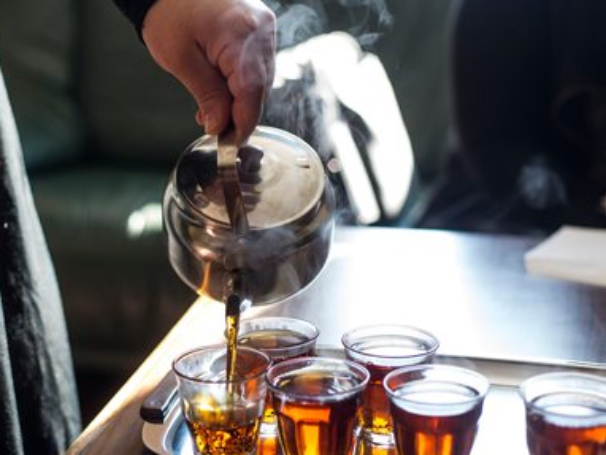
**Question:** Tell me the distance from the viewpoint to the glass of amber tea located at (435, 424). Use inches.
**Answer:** 46.0 in.

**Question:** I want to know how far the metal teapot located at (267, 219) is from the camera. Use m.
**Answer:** 1.310 m.

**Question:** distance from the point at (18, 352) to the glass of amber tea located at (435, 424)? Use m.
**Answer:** 0.524 m.

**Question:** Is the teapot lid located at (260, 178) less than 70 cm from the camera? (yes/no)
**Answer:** No.

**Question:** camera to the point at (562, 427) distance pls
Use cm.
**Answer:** 115.1 cm.

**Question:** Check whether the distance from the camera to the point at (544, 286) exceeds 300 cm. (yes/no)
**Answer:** No.

